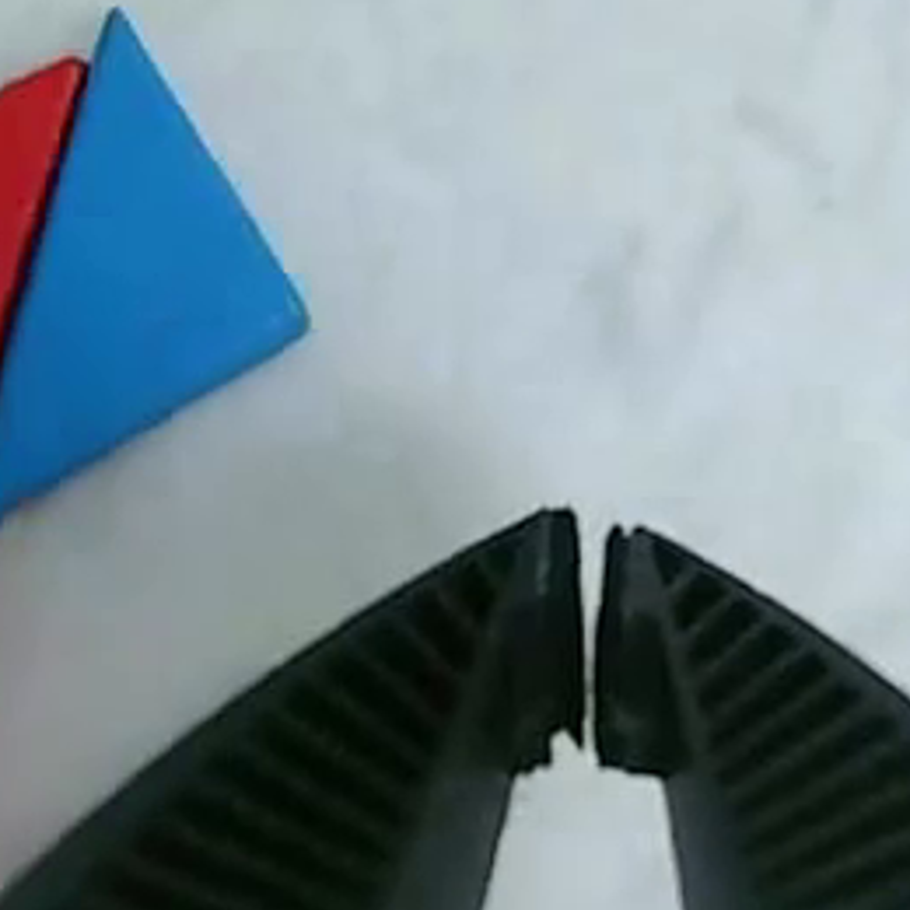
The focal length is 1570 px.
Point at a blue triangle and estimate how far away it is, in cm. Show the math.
Pixel: (134, 278)
Edges: (33, 270), (284, 347)
Size in the image = √((284 − 33)² + (347 − 270)²) = 263 px
Real size ≈ 3.0 cm
Depth = focal length × real size / size in the image = 1570 × 3.0 / 263 = 17.9 cm
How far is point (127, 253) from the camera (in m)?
0.189
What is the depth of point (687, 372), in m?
0.210
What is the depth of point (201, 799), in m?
0.100
